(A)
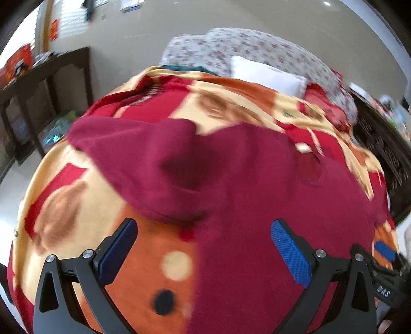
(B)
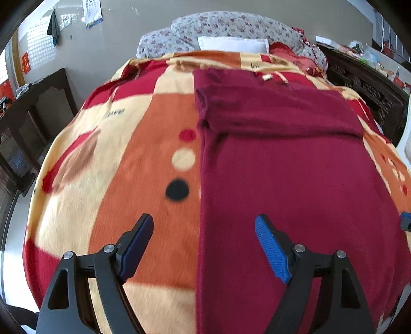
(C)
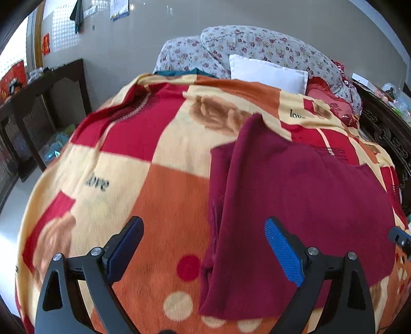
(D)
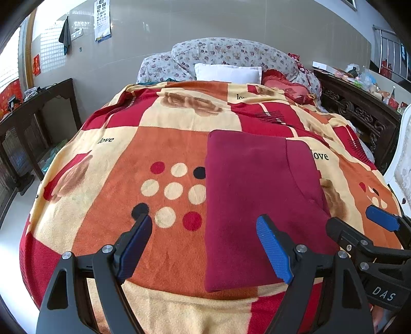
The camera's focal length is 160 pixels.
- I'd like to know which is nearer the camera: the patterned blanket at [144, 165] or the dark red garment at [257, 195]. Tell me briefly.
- The dark red garment, I think.
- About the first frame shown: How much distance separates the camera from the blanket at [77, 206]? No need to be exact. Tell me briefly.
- The depth is 6 inches.
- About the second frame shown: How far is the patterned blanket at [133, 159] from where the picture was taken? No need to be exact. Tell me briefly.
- I'd estimate 8 inches.
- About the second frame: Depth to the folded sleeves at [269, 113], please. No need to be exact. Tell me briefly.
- Roughly 9 inches from the viewpoint.
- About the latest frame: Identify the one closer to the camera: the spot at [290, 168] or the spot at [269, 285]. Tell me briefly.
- The spot at [269, 285] is closer.
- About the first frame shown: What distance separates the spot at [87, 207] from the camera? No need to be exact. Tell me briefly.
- Depth: 6 inches.
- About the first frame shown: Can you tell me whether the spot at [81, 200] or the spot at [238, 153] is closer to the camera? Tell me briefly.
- It's the spot at [81, 200].
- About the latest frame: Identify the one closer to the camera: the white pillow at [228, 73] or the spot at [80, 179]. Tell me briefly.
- Looks like the spot at [80, 179].
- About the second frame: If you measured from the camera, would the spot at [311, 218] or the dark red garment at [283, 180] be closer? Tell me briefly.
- the spot at [311, 218]
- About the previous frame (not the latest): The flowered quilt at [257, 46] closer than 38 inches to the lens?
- Yes
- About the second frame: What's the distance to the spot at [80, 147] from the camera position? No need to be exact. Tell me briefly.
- Estimated at 8 inches.
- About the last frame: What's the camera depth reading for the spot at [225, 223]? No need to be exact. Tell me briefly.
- Looks like 6 inches.
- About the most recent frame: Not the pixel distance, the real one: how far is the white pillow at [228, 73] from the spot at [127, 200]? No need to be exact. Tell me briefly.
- My estimate is 33 inches.
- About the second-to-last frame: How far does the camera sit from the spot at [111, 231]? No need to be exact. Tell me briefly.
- It's about 6 inches away.
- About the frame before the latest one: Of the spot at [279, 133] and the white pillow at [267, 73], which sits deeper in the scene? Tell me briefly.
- Probably the white pillow at [267, 73].
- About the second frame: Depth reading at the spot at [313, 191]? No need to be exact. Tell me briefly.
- Looks like 6 inches.
